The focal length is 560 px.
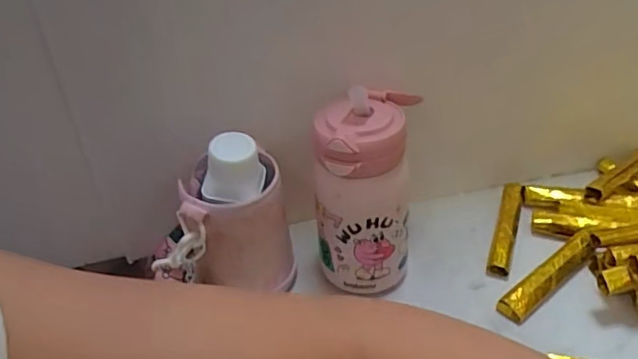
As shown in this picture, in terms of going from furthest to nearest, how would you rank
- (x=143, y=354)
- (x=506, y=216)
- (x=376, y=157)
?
(x=506, y=216)
(x=376, y=157)
(x=143, y=354)

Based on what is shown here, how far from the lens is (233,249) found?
470mm

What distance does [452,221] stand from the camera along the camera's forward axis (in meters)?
0.601

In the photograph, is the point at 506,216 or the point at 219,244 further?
the point at 506,216

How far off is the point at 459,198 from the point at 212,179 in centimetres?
30.5

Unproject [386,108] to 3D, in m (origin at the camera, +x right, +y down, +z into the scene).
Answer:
(0.055, -0.058, 0.461)

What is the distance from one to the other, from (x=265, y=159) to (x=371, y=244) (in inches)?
4.68

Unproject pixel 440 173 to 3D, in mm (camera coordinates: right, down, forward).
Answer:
(158, -8, 726)

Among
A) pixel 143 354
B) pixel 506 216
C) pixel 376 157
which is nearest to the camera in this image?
pixel 143 354

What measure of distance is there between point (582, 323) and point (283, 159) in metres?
0.332

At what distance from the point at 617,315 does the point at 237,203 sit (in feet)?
1.126

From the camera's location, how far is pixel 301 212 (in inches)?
23.43

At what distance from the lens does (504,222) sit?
0.564 meters

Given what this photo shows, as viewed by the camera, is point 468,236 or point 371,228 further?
point 468,236

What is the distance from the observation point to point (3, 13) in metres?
0.433

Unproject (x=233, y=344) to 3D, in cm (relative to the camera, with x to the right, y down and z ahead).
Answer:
(-4.2, 8.0, 27.3)

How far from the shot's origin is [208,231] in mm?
465

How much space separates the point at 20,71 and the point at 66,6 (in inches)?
3.40

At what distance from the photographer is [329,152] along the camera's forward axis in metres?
0.436

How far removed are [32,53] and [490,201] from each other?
0.462 metres

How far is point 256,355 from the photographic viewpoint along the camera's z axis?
0.903ft

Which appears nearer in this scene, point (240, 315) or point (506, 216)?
point (240, 315)

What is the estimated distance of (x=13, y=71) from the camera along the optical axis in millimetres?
469
